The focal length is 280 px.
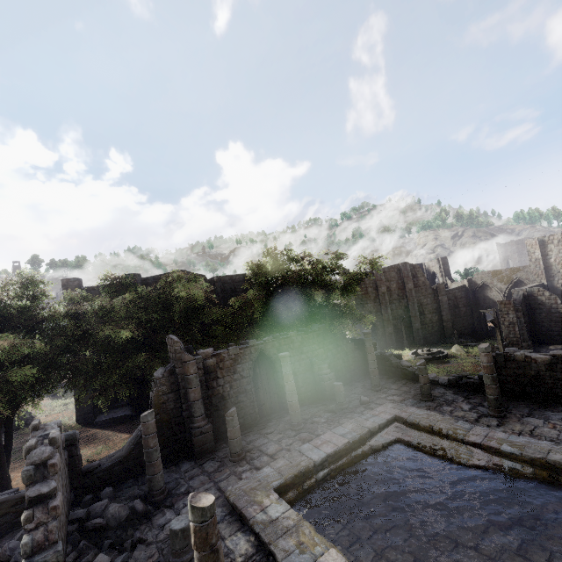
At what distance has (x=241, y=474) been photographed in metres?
11.7

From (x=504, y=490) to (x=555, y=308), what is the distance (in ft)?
96.9

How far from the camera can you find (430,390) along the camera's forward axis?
1606 centimetres

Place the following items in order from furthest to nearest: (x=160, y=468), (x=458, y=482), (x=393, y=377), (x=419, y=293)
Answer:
(x=419, y=293)
(x=393, y=377)
(x=160, y=468)
(x=458, y=482)

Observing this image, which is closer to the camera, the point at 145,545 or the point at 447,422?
the point at 145,545

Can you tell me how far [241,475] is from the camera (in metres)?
11.7

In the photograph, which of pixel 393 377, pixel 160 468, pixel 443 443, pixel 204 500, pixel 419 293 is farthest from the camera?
pixel 419 293

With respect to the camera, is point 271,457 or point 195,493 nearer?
point 195,493

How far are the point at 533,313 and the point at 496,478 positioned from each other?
2918cm

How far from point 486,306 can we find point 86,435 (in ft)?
166

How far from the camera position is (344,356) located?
2108 centimetres

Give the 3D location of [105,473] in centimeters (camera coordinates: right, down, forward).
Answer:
(-760, 836, 1219)

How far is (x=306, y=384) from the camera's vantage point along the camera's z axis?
18672 mm

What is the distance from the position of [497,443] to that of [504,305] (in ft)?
74.0

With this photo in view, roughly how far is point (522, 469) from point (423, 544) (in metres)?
5.31

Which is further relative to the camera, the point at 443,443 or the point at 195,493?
the point at 443,443

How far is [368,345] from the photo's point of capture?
19.0m

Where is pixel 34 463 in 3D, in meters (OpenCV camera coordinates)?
(-6.61, 4.89, 7.54)

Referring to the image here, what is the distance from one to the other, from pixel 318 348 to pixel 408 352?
71.4 feet

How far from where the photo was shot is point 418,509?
350 inches

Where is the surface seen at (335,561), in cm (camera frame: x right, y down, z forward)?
(136, 695, 696)

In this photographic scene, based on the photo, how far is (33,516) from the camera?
6914mm

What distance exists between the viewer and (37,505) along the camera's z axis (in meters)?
7.11
